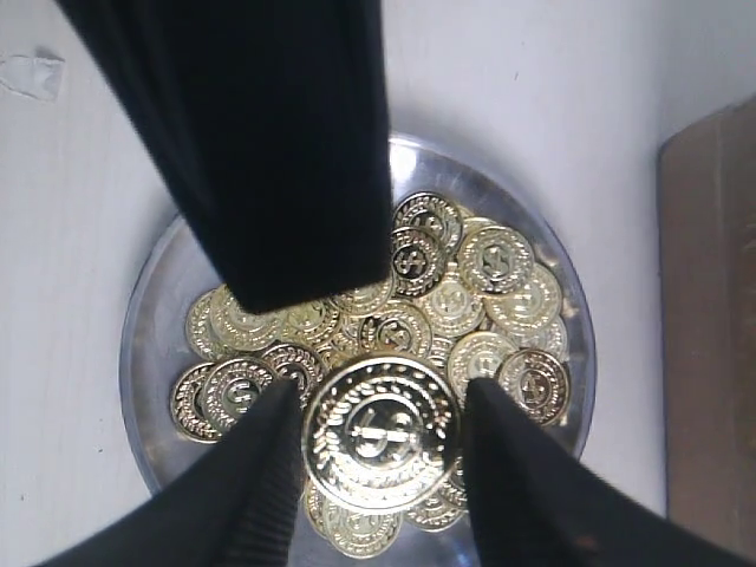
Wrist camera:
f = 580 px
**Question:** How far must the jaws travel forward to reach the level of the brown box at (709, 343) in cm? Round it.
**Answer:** 11 cm

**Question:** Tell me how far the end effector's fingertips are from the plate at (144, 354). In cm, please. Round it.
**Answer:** 16 cm

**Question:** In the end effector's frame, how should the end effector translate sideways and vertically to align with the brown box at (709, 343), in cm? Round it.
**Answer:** right by 13 cm, then down by 4 cm

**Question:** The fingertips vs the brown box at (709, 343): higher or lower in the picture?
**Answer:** lower

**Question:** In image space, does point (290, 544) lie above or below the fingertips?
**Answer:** below

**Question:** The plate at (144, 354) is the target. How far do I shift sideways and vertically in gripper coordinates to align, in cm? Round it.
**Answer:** left by 10 cm, then down by 5 cm

